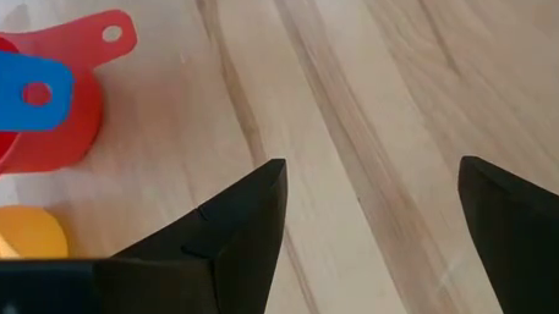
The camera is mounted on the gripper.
[request] To push the yellow cup seen at (14, 231) off the nearer of the photo's left and right edges, which side of it do I poke, right or left?
[reply] right
[request] If the photo is trimmed a little at a time from the bottom, which of the yellow cup seen at (14, 231) or the orange measuring cup seen at (96, 39) gets cut off first?
[reply] the yellow cup
[request] Which way should the gripper drift, left or right, to bump into the yellow cup seen at (14, 231)?
[reply] left
